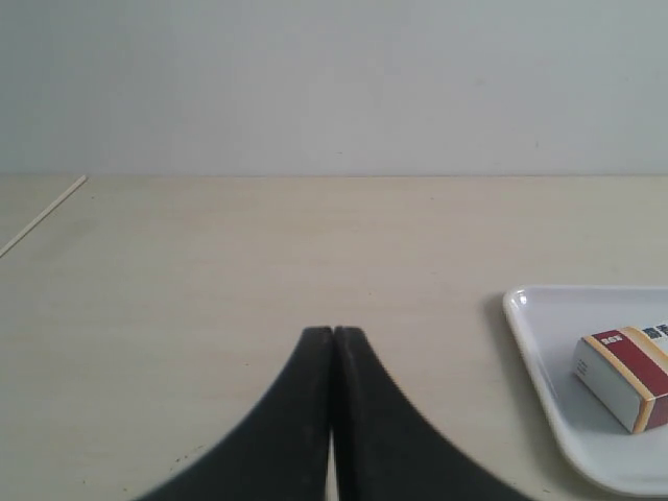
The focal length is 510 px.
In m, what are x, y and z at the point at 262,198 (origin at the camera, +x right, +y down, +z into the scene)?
(-0.085, -0.035, 0.627)

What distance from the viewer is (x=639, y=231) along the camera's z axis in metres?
0.534

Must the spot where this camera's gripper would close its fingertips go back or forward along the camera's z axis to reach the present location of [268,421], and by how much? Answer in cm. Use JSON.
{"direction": "back", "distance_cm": 4.2}

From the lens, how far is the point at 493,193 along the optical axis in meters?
0.621

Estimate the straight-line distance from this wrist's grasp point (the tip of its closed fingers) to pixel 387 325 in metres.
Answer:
0.304

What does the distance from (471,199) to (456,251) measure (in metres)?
0.119

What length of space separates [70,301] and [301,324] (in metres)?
0.210

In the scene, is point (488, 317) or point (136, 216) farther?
point (136, 216)

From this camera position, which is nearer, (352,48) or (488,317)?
(488,317)

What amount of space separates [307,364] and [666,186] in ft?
2.197

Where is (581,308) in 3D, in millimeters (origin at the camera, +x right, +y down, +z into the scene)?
(207, 67, 429)

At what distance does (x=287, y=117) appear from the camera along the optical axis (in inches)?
24.82

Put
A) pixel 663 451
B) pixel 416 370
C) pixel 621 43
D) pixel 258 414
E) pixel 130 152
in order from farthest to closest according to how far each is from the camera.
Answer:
1. pixel 130 152
2. pixel 621 43
3. pixel 416 370
4. pixel 663 451
5. pixel 258 414

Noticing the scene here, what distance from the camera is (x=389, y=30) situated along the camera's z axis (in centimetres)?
56.8

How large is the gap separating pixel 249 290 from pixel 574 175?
0.443 metres

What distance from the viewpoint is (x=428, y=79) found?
0.596m

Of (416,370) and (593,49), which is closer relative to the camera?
(416,370)

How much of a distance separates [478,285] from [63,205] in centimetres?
49.2

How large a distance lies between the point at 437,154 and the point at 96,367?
450mm

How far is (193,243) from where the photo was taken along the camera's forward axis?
538 mm

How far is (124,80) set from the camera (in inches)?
24.24

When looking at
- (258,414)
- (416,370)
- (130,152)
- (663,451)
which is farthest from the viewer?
(130,152)

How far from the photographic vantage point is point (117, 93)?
625mm

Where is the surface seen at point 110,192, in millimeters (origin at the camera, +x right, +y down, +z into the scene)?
(-281, -44, 656)

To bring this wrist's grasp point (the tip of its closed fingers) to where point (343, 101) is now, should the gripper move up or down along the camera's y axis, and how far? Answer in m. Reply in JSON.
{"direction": "up", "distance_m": 0.182}

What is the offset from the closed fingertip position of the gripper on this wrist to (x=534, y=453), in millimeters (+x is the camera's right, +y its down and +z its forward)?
(120, 104, 192)

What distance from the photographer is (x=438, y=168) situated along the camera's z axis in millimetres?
659
